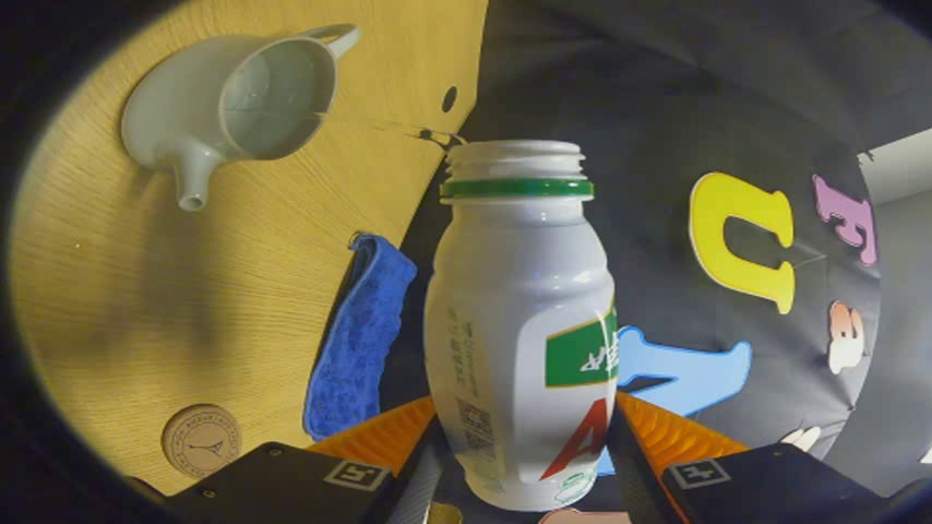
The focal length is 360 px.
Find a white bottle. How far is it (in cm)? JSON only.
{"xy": [521, 290], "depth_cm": 8.2}
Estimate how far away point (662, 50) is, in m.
0.579
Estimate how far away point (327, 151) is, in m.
0.207
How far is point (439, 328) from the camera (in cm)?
9.5
